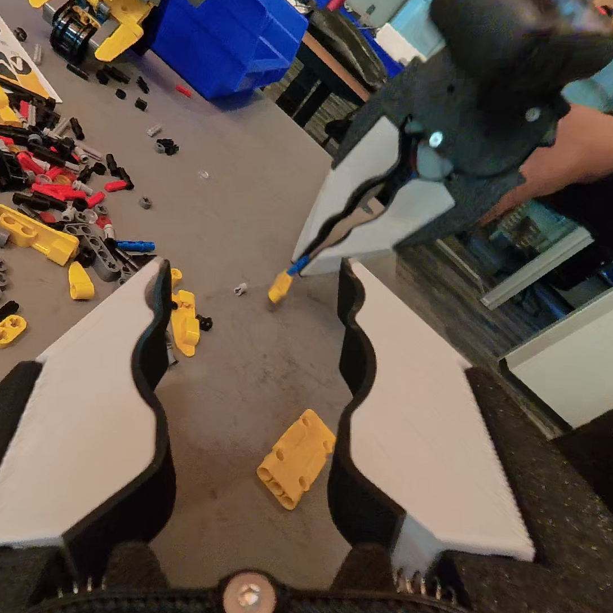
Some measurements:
lens-to-pixel <339, 475> distance (inches) = 3
the flat yellow panel near <296, 458> distance from lens (inches) = 9
direct distance the flat yellow panel near <296, 458>–the yellow beam near <280, 287> (inches) = 5
camera depth of the yellow beam near <280, 287> (inches) = 12
